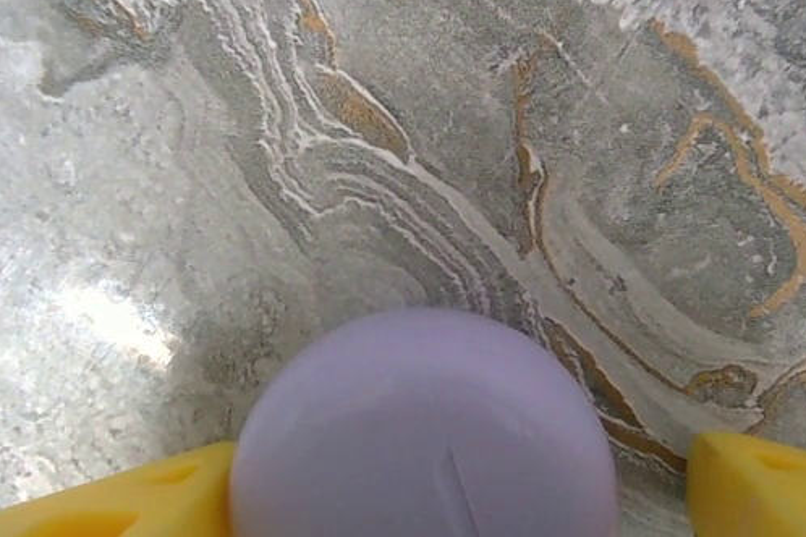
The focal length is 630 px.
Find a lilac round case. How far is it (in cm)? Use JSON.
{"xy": [424, 461], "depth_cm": 7.1}
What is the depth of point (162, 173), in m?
0.087
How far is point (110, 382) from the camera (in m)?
0.092
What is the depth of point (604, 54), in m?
0.085
